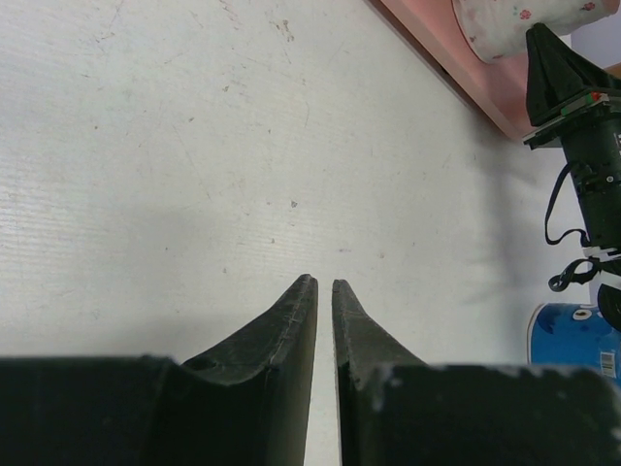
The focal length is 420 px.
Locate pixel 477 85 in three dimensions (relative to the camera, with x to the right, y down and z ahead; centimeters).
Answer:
(17.1, -15.0, 41.7)

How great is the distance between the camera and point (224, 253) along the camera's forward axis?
0.845 ft

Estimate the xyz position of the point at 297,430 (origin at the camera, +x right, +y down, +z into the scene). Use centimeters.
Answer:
(-0.3, 4.9, 10.4)

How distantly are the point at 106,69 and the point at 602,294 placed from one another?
0.396 metres

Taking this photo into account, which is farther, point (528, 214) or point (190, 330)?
point (528, 214)

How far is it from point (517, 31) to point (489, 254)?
0.733 ft

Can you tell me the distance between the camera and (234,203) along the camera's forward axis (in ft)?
0.871

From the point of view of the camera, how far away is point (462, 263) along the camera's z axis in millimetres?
415

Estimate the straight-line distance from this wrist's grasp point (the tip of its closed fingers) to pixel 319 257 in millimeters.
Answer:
153

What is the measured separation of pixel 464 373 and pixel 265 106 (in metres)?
0.277

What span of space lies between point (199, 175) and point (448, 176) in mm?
263

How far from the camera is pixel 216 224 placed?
0.842 feet

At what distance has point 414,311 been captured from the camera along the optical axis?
1.186 ft

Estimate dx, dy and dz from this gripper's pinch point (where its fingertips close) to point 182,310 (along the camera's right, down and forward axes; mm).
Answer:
(-76, 24, 89)

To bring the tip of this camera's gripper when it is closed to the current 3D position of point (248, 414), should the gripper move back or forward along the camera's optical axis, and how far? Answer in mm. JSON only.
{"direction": "back", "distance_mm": 99}

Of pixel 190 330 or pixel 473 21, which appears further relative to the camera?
pixel 473 21

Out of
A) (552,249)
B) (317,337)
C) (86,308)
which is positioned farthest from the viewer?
(552,249)

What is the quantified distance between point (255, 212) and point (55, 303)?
0.120 m

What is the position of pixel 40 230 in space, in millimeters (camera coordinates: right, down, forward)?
(-125, -1, 202)

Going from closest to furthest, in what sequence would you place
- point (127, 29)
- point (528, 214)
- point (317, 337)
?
point (127, 29)
point (317, 337)
point (528, 214)

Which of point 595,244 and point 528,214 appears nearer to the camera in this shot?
point 595,244

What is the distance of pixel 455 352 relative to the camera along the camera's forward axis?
391 millimetres

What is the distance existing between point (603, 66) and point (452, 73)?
19.00 inches

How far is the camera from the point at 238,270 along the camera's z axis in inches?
10.33

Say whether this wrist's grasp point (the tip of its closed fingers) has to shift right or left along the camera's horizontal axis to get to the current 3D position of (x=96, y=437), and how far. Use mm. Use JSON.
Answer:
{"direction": "left", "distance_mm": 20}

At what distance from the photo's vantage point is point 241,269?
264 mm

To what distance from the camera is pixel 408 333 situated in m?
0.353
